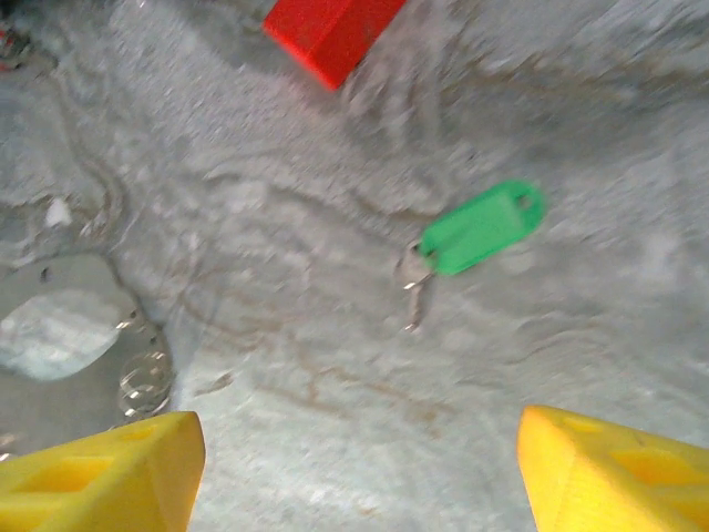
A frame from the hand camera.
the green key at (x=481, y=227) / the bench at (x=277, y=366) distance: 10.8cm
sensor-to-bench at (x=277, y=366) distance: 19.6cm
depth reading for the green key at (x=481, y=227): 16.4cm
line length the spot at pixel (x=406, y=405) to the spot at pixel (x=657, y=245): 10.8cm
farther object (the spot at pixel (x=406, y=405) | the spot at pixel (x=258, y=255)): the spot at pixel (x=258, y=255)
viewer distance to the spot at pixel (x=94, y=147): 24.8cm
